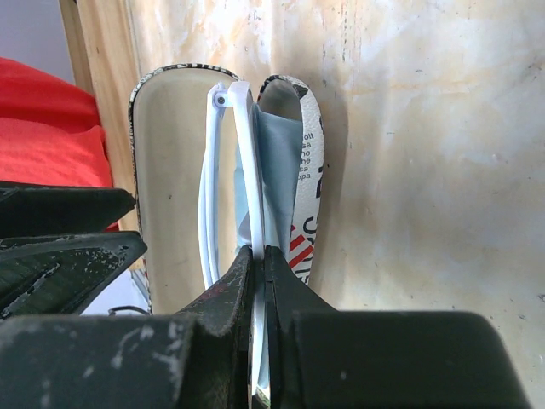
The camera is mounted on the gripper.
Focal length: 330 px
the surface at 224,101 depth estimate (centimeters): 12.4
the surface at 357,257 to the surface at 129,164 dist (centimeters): 32.8
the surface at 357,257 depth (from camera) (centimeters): 14.7
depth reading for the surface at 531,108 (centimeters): 8.4
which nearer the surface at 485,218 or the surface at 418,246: surface at 485,218
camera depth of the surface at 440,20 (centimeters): 9.9
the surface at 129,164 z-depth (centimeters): 39.2
